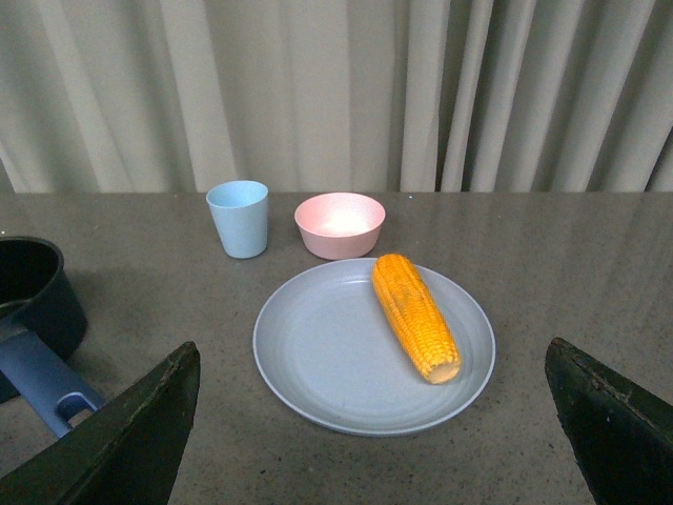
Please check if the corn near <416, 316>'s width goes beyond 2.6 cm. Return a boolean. true
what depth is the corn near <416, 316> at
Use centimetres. 38.4 cm, roughly.
